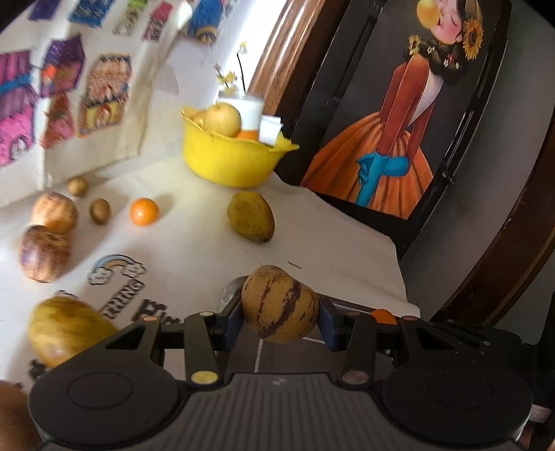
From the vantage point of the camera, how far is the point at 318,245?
0.382 metres

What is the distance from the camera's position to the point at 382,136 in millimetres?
780

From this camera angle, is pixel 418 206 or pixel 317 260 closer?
pixel 317 260

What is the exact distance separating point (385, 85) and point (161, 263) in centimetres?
81.1

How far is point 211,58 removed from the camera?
37.7cm

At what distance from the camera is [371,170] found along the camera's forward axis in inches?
33.66

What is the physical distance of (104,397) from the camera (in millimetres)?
43

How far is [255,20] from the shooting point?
0.382m

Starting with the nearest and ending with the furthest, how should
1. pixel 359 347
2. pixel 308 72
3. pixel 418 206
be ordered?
pixel 359 347 < pixel 308 72 < pixel 418 206

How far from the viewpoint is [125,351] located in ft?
0.210

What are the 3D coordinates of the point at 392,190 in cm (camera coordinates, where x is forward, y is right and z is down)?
(93.7, 44.6, -19.6)

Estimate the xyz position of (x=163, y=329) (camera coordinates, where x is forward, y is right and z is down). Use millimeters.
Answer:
(89, -45, 35)

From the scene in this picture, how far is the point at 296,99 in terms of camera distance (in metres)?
0.629

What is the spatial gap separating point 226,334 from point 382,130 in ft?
2.828

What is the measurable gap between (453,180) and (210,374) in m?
1.252

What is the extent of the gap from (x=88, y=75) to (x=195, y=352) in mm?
298

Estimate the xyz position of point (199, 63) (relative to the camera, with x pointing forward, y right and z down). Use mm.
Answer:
(359, -142, -312)

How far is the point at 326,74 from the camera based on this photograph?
60.9 cm

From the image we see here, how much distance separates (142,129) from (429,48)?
36.52 inches

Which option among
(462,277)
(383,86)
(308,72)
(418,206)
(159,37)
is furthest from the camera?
(418,206)

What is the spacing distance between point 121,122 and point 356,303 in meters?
0.385

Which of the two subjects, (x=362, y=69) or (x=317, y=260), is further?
(x=362, y=69)

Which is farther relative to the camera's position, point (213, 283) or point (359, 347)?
point (213, 283)
